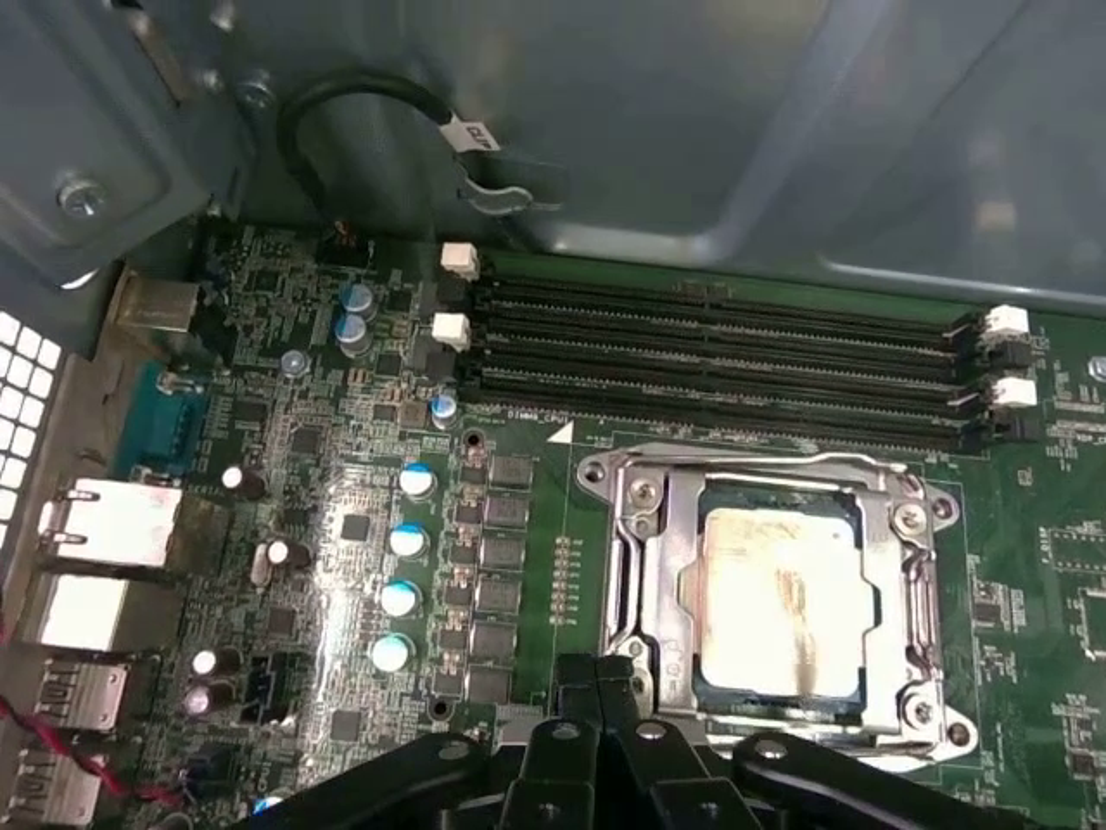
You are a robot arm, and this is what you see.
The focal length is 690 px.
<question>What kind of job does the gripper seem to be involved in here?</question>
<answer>Working on a computer's insides</answer>
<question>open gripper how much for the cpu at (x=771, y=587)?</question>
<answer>4.9 cm.</answer>
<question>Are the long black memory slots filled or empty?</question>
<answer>Empty</answer>
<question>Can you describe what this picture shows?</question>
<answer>A black gripper is held over a green circuit board inside a grey metal computer case, with a shiny processor clamped in a metal frame and long black slots beside it.</answer>
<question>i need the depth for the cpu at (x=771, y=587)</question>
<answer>16.7 cm.</answer>
